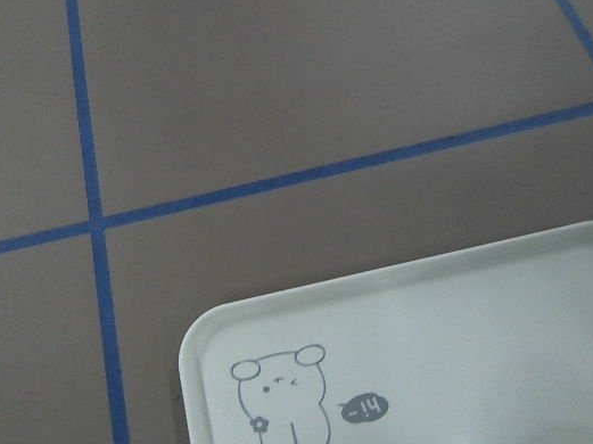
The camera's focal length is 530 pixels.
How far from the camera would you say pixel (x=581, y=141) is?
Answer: 38.4 centimeters.
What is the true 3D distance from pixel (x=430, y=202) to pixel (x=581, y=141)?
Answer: 11.8 centimeters.
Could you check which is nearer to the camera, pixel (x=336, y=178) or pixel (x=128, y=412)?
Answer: Pixel (x=128, y=412).
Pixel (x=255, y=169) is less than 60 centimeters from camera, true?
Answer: Yes.
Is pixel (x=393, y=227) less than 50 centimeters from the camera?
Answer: Yes.
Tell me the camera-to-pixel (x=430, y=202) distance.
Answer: 36.9 centimeters.
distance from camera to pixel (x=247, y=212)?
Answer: 36.9 centimeters.
